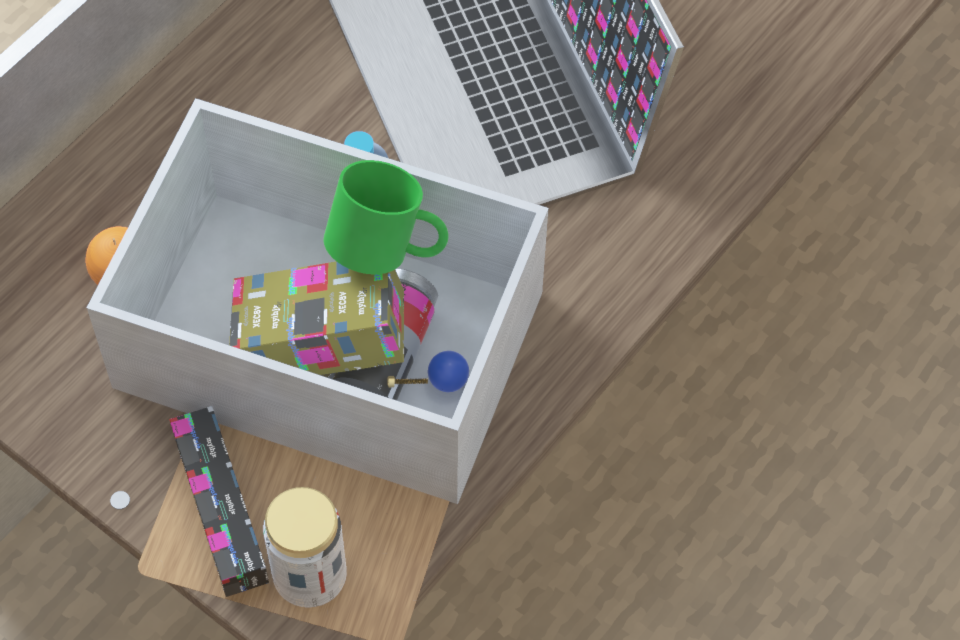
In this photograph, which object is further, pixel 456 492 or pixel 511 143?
pixel 511 143

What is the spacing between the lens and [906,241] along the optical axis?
303.3cm

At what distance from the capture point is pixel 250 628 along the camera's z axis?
2.024 metres

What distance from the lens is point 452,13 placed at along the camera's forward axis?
237.0 centimetres

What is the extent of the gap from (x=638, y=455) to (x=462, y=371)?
791 mm

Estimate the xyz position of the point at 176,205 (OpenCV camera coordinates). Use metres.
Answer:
(-0.312, -0.118, 2.136)

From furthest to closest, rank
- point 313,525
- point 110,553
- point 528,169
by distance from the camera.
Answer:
point 110,553 > point 528,169 > point 313,525

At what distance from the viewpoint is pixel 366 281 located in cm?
206.1

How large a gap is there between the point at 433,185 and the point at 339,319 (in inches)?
6.60

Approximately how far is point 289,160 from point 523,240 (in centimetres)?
25.6

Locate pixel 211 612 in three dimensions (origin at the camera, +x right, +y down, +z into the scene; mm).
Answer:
(-263, 286, 2038)

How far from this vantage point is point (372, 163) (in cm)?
205.5

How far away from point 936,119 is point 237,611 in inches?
61.26

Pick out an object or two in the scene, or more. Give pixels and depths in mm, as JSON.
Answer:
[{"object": "laptop", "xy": [516, 87], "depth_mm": 2321}, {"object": "coin", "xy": [120, 500], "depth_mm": 2085}]

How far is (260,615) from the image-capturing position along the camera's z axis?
203.0 cm

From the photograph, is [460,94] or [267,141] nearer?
[267,141]

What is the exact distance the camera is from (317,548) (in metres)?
1.918

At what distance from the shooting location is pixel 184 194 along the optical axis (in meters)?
2.150
